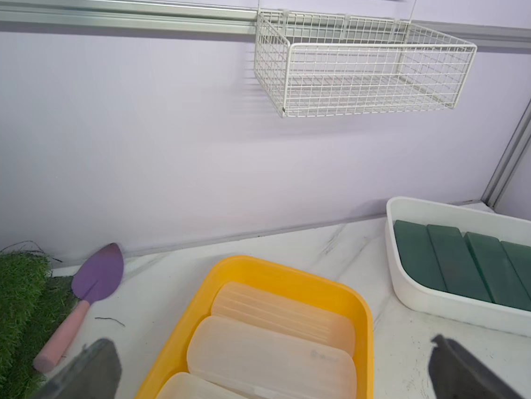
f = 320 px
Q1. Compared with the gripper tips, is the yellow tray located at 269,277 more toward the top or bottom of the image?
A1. top

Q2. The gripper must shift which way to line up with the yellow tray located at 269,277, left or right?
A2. left

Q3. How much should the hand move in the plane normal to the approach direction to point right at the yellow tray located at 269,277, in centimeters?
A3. left: 1.7, then down: 28.3

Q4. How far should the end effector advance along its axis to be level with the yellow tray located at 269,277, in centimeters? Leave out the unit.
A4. 33.3

